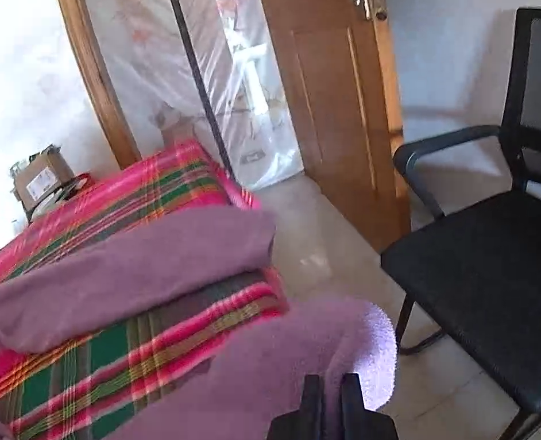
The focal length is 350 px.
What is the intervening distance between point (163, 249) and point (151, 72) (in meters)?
1.76

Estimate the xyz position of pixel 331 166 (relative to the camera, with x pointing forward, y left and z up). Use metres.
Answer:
(1.705, -0.287, 0.263)

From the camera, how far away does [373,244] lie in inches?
57.68

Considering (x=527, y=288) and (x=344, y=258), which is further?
(x=344, y=258)

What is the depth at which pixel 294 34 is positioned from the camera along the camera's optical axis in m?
1.49

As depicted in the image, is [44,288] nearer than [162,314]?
No

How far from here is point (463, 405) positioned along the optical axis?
78.7 centimetres

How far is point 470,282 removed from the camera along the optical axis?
59.8 cm

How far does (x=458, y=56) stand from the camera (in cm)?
95.0

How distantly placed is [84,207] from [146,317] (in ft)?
1.36

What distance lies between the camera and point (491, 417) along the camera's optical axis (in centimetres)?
72.1

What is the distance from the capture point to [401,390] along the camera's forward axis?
90.0 cm

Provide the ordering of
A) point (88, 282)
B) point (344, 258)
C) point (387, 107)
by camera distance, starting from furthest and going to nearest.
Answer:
point (344, 258) > point (387, 107) > point (88, 282)

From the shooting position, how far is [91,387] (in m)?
0.21

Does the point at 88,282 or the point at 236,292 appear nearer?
the point at 236,292

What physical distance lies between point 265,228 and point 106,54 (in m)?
1.81

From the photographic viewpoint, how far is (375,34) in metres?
0.86

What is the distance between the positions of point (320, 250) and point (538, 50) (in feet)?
4.00

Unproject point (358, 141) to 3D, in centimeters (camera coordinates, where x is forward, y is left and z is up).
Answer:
(127.9, -31.4, 30.0)

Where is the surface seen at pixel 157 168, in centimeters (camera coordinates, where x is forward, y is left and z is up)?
(60.0, 20.0, 9.6)

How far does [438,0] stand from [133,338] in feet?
4.06

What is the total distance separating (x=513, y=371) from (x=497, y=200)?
0.51 m

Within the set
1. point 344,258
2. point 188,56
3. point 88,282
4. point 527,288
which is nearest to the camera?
point 88,282
